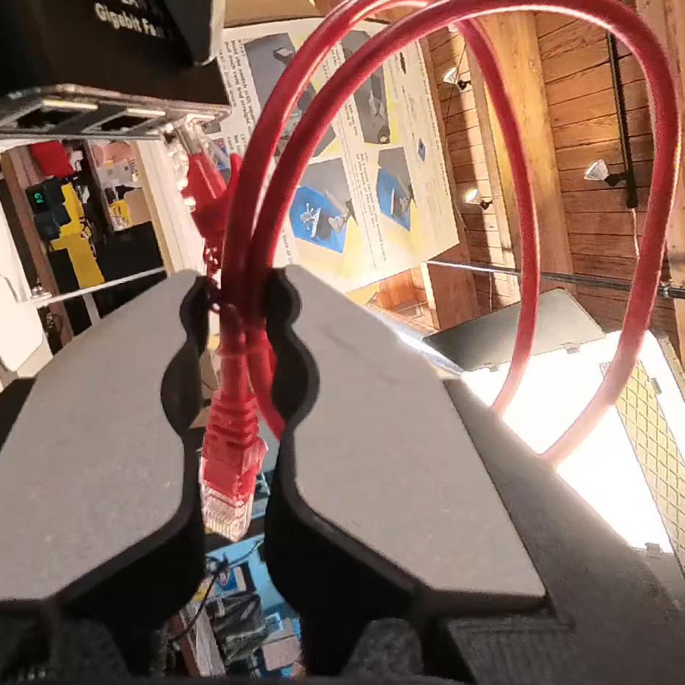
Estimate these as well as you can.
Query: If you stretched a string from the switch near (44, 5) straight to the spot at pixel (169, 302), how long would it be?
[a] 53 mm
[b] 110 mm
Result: a
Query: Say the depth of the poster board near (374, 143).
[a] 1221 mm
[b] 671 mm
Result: b
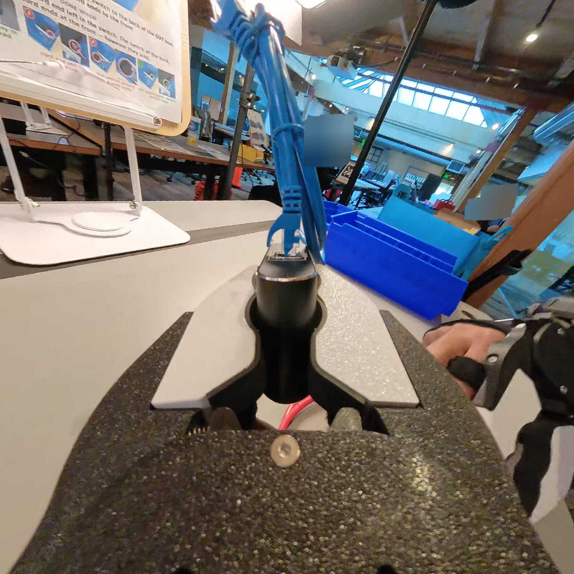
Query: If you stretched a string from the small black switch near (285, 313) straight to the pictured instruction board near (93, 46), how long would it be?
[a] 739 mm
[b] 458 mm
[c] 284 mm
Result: b
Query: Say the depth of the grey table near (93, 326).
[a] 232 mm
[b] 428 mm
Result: a
